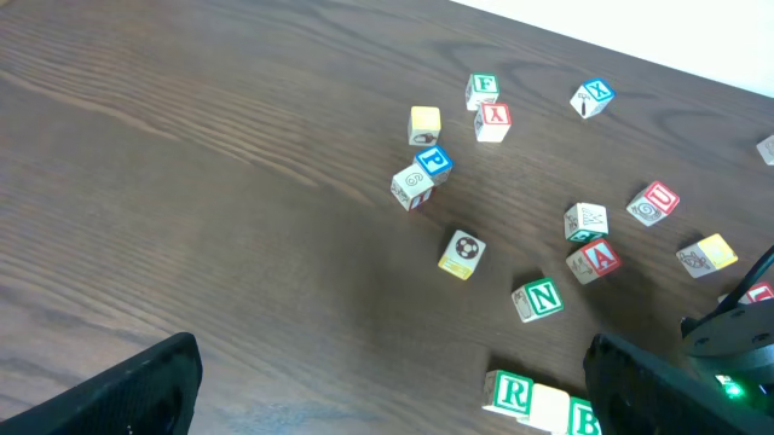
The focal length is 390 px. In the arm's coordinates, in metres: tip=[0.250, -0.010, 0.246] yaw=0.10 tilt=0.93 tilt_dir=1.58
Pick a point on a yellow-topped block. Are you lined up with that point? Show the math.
Yellow-topped block: pixel (714, 245)
Where the gripper would land if lowered vertically: (352, 397)
Error right in the image ≈ 0.344 m
Error up in the image ≈ 0.136 m
Image right, in the arm's axes = (cos(yaw), sin(yaw)) = (cos(0.10), sin(0.10)) = (0.995, 0.100)
Image up, in the arm's axes = (-sin(yaw), cos(yaw)) = (-0.100, 0.995)
Move = error right × image right + error up × image up = 0.344 × (0.995, 0.100) + 0.136 × (-0.100, 0.995) = (0.329, 0.170) m
Target = tip + move = (0.250, -0.010) + (0.329, 0.170) = (0.579, 0.160) m
Length of the move = √(0.329² + 0.170²) = 0.370 m
Lined up (within 0.02 m)? 0.370 ≥ 0.02, so no
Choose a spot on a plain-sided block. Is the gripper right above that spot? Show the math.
Plain-sided block: pixel (584, 216)
Where the gripper would land if lowered vertically: (352, 397)
Error right in the image ≈ 0.217 m
Error up in the image ≈ 0.162 m
Image right, in the arm's axes = (cos(yaw), sin(yaw)) = (cos(0.10), sin(0.10)) = (0.995, 0.100)
Image up, in the arm's axes = (-sin(yaw), cos(yaw)) = (-0.100, 0.995)
Move = error right × image right + error up × image up = 0.217 × (0.995, 0.100) + 0.162 × (-0.100, 0.995) = (0.200, 0.183) m
Target = tip + move = (0.250, -0.010) + (0.200, 0.183) = (0.450, 0.173) m
Length of the move = √(0.200² + 0.183²) = 0.271 m
Lined up (within 0.02 m)? 0.271 ≥ 0.02, so no
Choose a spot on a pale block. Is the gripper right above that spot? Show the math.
Pale block: pixel (466, 248)
Where the gripper would land if lowered vertically: (352, 397)
Error right in the image ≈ 0.096 m
Error up in the image ≈ 0.124 m
Image right, in the arm's axes = (cos(yaw), sin(yaw)) = (cos(0.10), sin(0.10)) = (0.995, 0.100)
Image up, in the arm's axes = (-sin(yaw), cos(yaw)) = (-0.100, 0.995)
Move = error right × image right + error up × image up = 0.096 × (0.995, 0.100) + 0.124 × (-0.100, 0.995) = (0.083, 0.133) m
Target = tip + move = (0.250, -0.010) + (0.083, 0.133) = (0.333, 0.123) m
Length of the move = √(0.083² + 0.133²) = 0.157 m
Lined up (within 0.02 m)? 0.157 ≥ 0.02, so no
